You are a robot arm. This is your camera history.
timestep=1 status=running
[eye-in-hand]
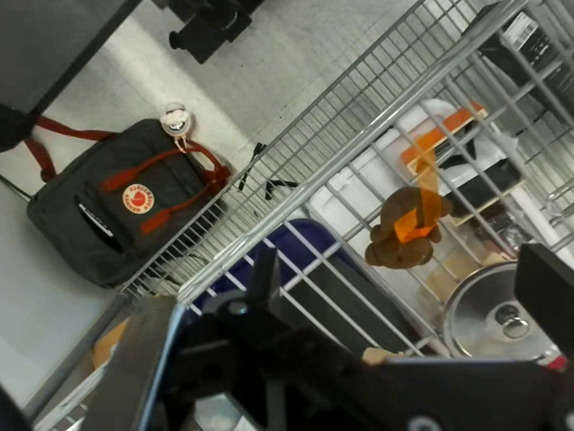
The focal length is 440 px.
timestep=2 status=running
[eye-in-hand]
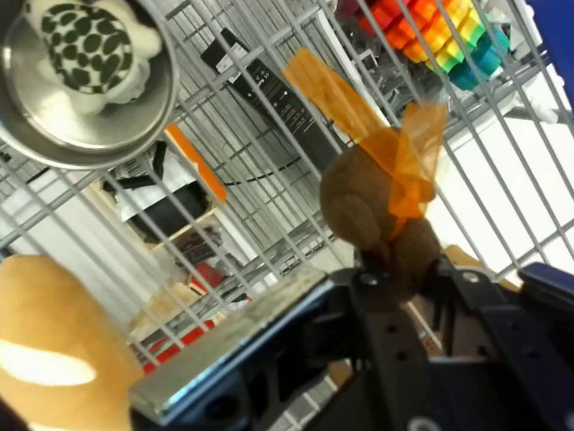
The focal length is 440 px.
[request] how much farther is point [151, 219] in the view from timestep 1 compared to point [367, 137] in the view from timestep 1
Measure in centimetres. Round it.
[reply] approx. 70 centimetres
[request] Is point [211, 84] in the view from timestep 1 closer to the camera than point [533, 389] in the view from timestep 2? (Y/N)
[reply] N
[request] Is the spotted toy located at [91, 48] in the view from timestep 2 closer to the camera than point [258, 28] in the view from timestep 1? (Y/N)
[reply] Y
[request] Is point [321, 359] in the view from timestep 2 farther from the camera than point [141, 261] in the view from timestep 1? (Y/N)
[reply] N
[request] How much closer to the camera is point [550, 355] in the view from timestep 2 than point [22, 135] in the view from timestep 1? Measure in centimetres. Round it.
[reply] 19 centimetres
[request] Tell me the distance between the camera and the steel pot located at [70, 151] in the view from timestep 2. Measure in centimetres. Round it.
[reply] approx. 26 centimetres
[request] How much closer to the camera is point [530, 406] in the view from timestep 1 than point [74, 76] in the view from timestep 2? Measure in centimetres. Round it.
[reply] 15 centimetres
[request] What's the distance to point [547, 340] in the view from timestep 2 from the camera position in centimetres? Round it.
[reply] approx. 9 centimetres
